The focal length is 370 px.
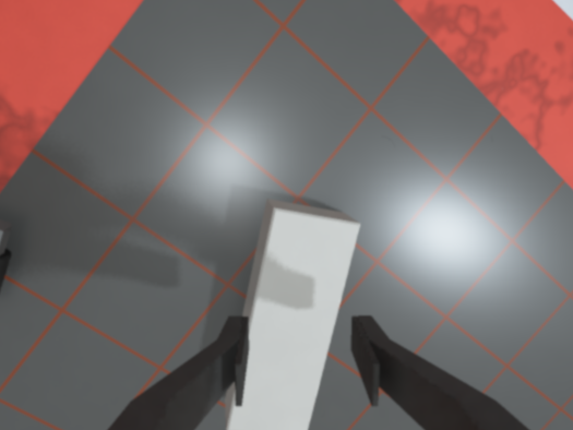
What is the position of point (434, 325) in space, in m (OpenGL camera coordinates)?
(0.087, -0.065, -0.225)

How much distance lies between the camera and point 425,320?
0.223 meters

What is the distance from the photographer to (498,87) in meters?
0.199

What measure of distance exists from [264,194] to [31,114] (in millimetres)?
112

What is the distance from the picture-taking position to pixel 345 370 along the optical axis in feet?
0.723

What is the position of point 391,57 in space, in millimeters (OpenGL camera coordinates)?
(51, 78, -184)

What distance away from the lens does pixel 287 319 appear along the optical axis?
0.587 ft

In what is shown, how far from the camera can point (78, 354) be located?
0.619 feet

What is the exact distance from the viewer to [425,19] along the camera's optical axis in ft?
0.602

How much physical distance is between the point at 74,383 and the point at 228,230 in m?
0.113

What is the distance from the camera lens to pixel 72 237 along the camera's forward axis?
0.175 meters

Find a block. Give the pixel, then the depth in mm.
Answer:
(290,314), 179 mm

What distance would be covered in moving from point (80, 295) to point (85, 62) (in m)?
0.110

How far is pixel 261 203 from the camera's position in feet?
0.619

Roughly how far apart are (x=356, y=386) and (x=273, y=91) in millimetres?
174
